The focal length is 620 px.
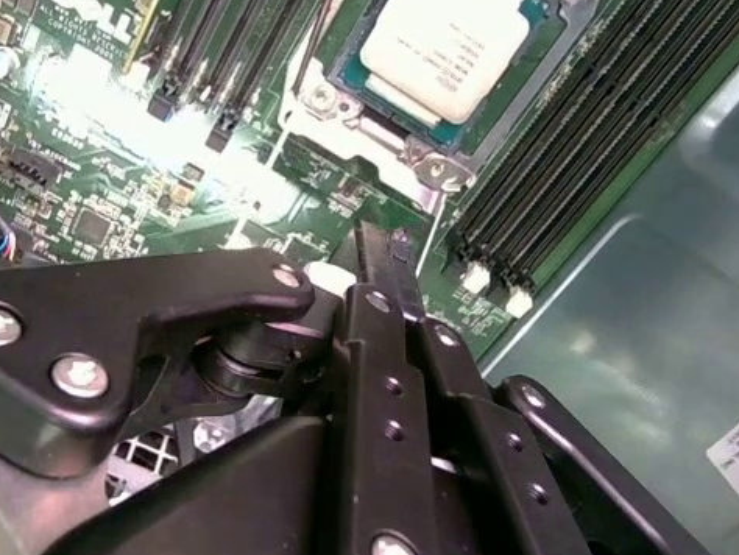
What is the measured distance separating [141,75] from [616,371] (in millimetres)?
175

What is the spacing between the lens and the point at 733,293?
0.584 ft

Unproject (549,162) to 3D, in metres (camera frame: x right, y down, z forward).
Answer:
(0.063, -0.040, 0.226)

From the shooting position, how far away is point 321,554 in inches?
2.53

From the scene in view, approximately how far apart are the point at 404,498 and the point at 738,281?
14.7 cm

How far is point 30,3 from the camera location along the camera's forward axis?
0.19 metres

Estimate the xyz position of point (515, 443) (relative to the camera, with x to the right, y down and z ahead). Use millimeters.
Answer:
(22, 26, 97)

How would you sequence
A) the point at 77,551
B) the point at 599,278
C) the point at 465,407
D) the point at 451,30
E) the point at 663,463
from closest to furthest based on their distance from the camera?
the point at 77,551, the point at 465,407, the point at 663,463, the point at 451,30, the point at 599,278

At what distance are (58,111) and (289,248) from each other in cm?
9.4

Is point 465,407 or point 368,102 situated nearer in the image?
point 465,407

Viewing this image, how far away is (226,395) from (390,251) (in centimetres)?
6.3

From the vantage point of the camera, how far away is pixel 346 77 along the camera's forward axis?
0.20 m

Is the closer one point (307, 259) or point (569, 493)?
point (569, 493)

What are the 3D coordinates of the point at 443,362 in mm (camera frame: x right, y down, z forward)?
(14, 16, 118)

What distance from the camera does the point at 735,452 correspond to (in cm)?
15.3

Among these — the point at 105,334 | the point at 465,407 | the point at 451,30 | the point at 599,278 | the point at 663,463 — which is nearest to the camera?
the point at 105,334

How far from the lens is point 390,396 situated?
0.09 meters

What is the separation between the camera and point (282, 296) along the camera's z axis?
10.8 cm

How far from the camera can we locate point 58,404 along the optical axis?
0.205 feet

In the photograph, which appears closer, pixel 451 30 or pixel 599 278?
pixel 451 30

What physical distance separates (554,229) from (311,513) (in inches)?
7.35

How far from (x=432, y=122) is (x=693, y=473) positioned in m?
0.13

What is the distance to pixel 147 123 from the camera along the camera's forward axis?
0.689 ft
